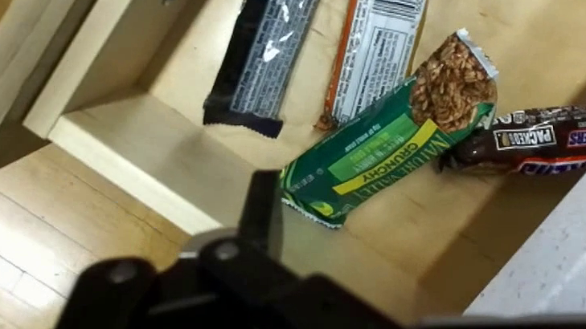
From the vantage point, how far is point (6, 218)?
1.194 m

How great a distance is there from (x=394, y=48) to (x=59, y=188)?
0.997m

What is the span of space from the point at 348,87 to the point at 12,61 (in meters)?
0.157

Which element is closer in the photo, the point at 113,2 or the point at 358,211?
the point at 113,2

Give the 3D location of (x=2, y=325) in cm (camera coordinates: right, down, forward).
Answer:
(-58.8, 32.5, 126.1)

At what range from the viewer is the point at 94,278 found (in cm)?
10.8

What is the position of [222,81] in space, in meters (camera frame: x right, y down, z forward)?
(-0.039, -0.046, 0.324)

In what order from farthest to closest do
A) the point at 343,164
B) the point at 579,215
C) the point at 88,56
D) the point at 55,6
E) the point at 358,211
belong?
the point at 358,211
the point at 343,164
the point at 88,56
the point at 55,6
the point at 579,215

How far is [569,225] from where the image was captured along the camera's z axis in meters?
0.206

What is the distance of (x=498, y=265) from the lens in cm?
35.3

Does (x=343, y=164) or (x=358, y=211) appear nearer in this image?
(x=343, y=164)

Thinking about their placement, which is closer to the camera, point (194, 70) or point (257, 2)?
point (257, 2)

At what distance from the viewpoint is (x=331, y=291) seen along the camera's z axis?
9.4 cm

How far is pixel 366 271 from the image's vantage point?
1.073 ft

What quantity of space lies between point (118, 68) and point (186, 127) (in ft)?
0.195

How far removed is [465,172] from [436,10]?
0.096m

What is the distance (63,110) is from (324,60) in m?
0.141

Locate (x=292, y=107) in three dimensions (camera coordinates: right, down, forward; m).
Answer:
(0.000, -0.034, 0.341)

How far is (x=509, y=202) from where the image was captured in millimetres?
341

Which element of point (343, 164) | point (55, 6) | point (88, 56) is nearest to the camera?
point (55, 6)

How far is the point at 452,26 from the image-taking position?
0.316m

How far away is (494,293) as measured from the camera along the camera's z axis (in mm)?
223

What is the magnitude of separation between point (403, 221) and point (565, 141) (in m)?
0.103
